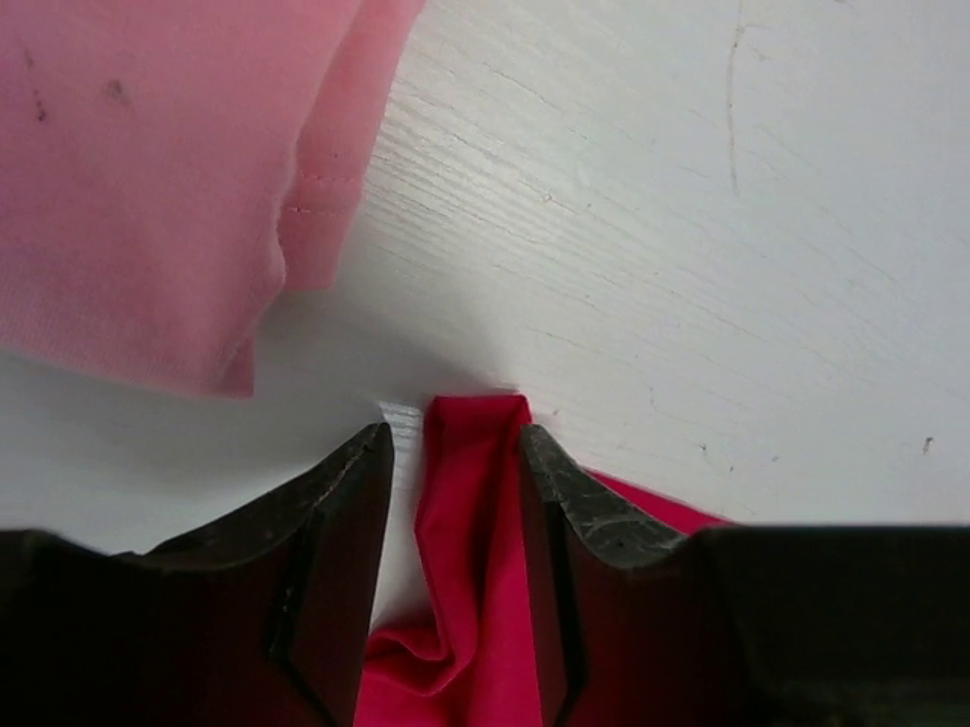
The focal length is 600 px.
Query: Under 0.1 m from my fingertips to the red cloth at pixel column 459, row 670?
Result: Yes
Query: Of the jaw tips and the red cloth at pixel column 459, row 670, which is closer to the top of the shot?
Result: The jaw tips
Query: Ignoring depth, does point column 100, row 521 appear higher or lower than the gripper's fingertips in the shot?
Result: Lower
